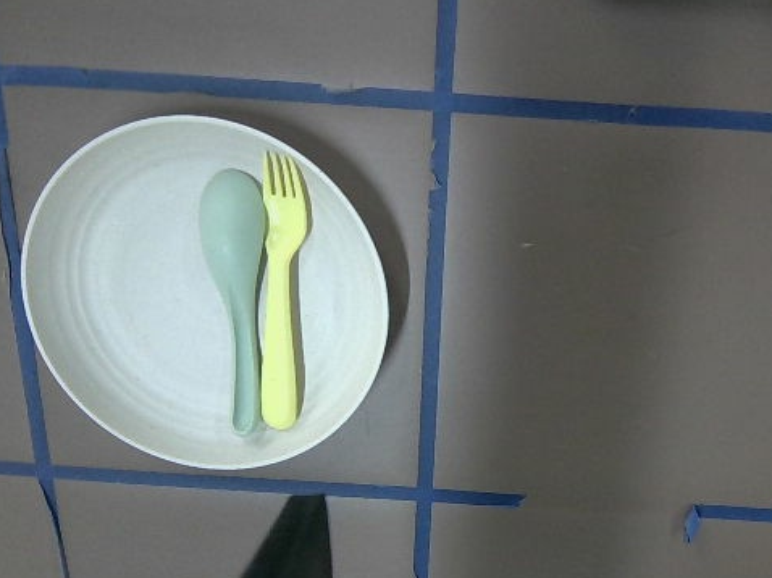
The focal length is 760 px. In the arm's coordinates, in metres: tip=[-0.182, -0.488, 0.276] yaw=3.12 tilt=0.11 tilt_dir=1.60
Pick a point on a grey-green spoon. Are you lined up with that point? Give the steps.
Grey-green spoon: at (233, 217)
Spot straight below the gripper: (527, 245)
Error right in the picture ~ -0.156 m
Error up in the picture ~ 0.021 m
Picture right, in the arm's axes = (cos(yaw), sin(yaw)) = (cos(3.12), sin(3.12)) = (-1.000, 0.022)
Picture up, in the arm's axes = (-sin(yaw), cos(yaw)) = (-0.022, -1.000)
Move = error right * picture right + error up * picture up = -0.156 * (-1.000, 0.022) + 0.021 * (-0.022, -1.000) = (0.156, -0.024) m
Target = tip + move = (-0.182, -0.488) + (0.156, -0.024) = (-0.026, -0.512) m
Distance to move = sqrt(0.156**2 + (-0.024)**2) = 0.158 m
Lined up (within 0.02 m)? 0.158 >= 0.02, so no
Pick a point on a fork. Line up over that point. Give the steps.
Fork: at (283, 183)
Spot straight below the gripper: (527, 245)
Error right in the picture ~ -0.129 m
Error up in the picture ~ 0.037 m
Picture right, in the arm's axes = (cos(yaw), sin(yaw)) = (cos(3.12), sin(3.12)) = (-1.000, 0.022)
Picture up, in the arm's axes = (-sin(yaw), cos(yaw)) = (-0.022, -1.000)
Move = error right * picture right + error up * picture up = -0.129 * (-1.000, 0.022) + 0.037 * (-0.022, -1.000) = (0.128, -0.040) m
Target = tip + move = (-0.182, -0.488) + (0.128, -0.040) = (-0.054, -0.528) m
Distance to move = sqrt(0.128**2 + (-0.040)**2) = 0.134 m
Lined up before moving (within 0.02 m)? 0.134 >= 0.02, so no
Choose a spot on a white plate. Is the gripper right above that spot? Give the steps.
White plate: at (125, 312)
Spot straight below the gripper: (527, 245)
Error right in the picture ~ -0.230 m
Error up in the picture ~ -0.035 m
Picture right, in the arm's axes = (cos(yaw), sin(yaw)) = (cos(3.12), sin(3.12)) = (-1.000, 0.022)
Picture up, in the arm's axes = (-sin(yaw), cos(yaw)) = (-0.022, -1.000)
Move = error right * picture right + error up * picture up = -0.230 * (-1.000, 0.022) + (-0.035) * (-0.022, -1.000) = (0.231, 0.030) m
Target = tip + move = (-0.182, -0.488) + (0.231, 0.030) = (0.049, -0.458) m
Distance to move = sqrt(0.231**2 + 0.030**2) = 0.233 m
Lined up (within 0.02 m)? 0.233 >= 0.02, so no
